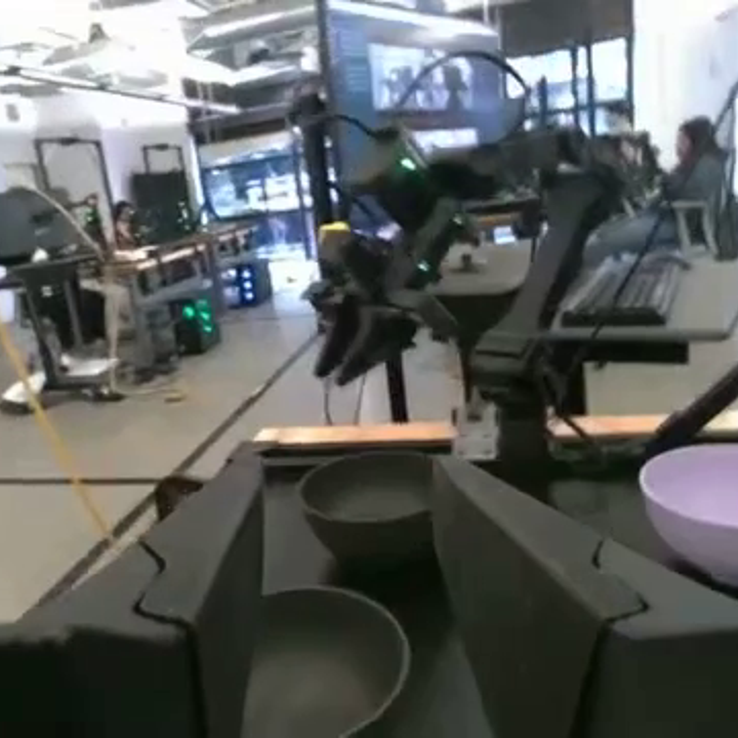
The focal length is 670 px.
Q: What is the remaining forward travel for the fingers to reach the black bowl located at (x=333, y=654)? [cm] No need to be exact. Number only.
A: 27
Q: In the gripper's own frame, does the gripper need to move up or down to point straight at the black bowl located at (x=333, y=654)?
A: down
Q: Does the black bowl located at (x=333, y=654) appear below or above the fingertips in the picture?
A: below
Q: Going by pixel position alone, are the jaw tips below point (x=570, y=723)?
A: no
